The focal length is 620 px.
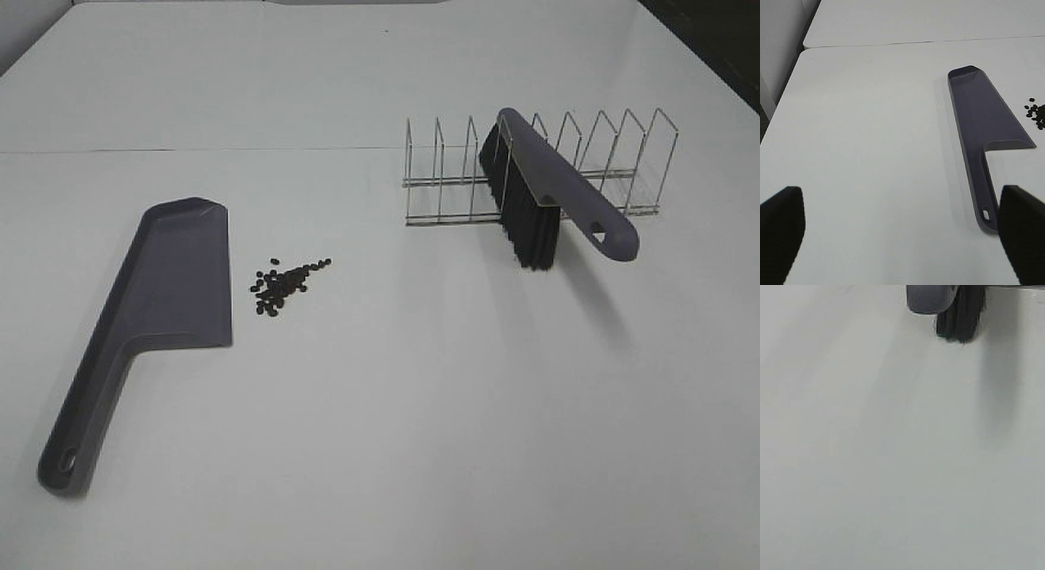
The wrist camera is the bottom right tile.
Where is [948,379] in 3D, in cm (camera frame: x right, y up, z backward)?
(3.7, 3.9, -50.5)

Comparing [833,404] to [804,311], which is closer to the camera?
[833,404]

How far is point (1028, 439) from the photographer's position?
452 millimetres

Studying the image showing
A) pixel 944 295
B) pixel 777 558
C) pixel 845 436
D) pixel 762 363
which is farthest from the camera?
pixel 762 363

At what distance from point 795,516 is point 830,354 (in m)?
0.164

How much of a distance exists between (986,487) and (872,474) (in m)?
0.082

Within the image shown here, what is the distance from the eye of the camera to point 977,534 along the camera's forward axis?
402mm

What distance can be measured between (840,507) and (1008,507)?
115mm

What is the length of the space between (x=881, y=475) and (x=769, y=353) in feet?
0.558

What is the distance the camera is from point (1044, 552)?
387 millimetres

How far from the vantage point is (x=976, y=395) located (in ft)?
1.606

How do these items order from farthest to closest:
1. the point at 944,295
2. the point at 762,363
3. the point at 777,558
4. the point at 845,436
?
the point at 762,363 > the point at 845,436 > the point at 777,558 > the point at 944,295

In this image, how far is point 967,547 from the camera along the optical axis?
1.300ft

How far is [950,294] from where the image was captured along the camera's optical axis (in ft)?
1.202

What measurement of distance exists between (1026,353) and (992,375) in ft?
0.127

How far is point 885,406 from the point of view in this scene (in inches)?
19.32

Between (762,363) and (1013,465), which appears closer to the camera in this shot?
(1013,465)

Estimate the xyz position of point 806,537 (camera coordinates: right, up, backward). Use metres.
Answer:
(-0.063, -0.073, -0.416)

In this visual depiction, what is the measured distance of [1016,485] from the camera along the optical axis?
42.6 centimetres

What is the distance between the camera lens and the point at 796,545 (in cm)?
41.2

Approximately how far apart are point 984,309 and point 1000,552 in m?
0.255

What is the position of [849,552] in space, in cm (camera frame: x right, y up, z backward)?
(-3.4, -8.1, -40.5)

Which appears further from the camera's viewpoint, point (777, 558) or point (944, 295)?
point (777, 558)
